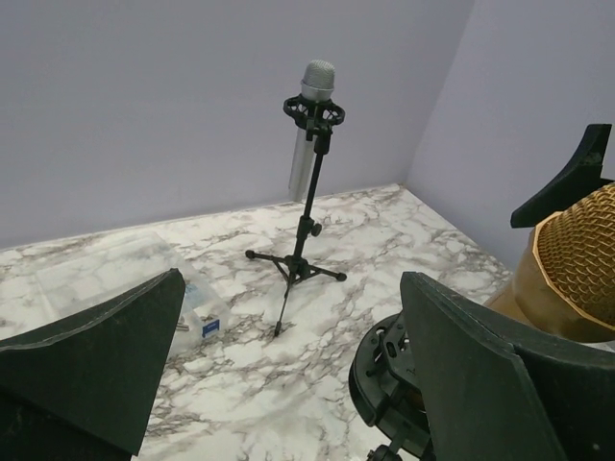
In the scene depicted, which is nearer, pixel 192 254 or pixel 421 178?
pixel 192 254

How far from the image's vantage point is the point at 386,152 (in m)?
1.018

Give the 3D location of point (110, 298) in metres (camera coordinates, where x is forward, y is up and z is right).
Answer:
(0.592, -0.100, -0.315)

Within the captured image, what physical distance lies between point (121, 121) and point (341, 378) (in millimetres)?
543

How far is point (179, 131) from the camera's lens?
679 mm

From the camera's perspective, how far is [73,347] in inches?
3.17

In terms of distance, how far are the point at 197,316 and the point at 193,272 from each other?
4.05 inches

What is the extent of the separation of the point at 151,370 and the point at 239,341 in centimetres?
47.5

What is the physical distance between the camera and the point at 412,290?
13.3 centimetres

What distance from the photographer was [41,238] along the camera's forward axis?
662 millimetres

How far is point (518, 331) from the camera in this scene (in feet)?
0.277

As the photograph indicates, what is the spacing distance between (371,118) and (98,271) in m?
0.674

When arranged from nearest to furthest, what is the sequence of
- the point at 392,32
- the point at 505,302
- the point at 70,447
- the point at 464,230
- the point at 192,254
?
1. the point at 70,447
2. the point at 505,302
3. the point at 192,254
4. the point at 392,32
5. the point at 464,230

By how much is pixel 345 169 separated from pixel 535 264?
82.4 cm

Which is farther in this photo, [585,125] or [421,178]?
[421,178]

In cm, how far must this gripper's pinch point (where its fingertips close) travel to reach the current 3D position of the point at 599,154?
34.9

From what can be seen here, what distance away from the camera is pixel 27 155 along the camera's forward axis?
57.4 cm

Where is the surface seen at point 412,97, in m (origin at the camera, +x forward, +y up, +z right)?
(0.946, 0.348, 0.259)

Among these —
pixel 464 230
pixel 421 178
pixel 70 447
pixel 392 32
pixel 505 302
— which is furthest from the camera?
pixel 421 178

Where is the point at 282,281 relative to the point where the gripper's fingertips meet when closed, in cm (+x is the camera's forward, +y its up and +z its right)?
(54.8, -6.8, -4.5)

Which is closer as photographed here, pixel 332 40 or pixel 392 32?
pixel 332 40

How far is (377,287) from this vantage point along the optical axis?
2.417 ft

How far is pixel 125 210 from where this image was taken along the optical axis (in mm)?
717

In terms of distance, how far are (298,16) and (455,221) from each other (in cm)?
65.4

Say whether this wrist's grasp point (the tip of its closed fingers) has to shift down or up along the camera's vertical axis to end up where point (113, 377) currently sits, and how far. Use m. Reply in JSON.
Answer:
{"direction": "down", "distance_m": 0.018}

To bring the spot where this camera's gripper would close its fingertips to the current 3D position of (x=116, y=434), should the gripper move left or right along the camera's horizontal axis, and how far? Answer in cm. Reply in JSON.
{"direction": "left", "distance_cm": 4.5}

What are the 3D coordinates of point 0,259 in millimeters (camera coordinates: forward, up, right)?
(608, -40, -506)
